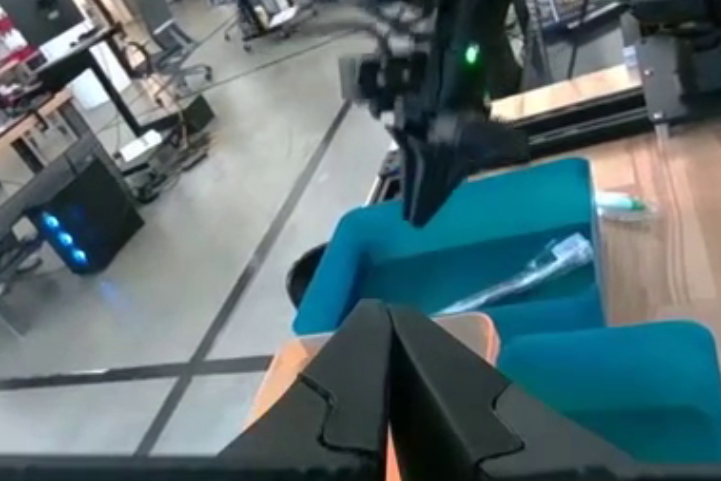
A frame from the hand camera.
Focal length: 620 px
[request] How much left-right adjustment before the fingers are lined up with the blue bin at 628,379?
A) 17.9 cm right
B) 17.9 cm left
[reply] A) 17.9 cm right
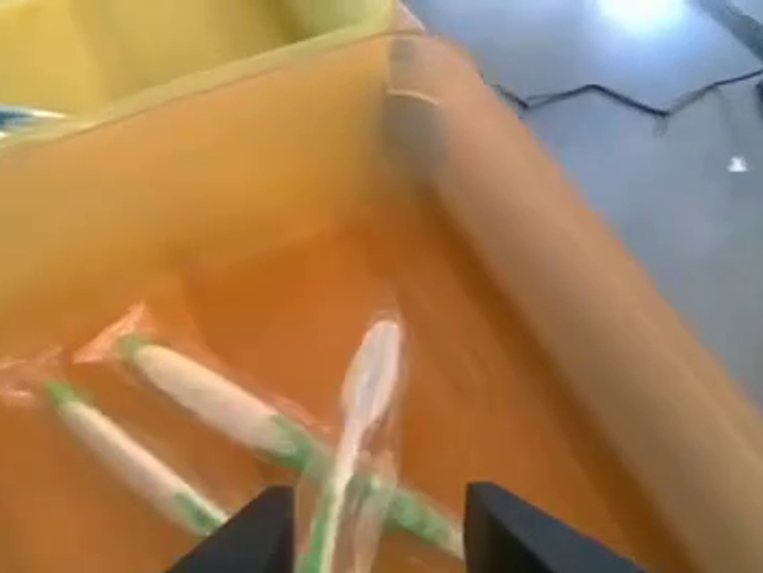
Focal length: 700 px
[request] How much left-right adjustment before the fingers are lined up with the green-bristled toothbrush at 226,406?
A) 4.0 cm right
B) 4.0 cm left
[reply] B) 4.0 cm left
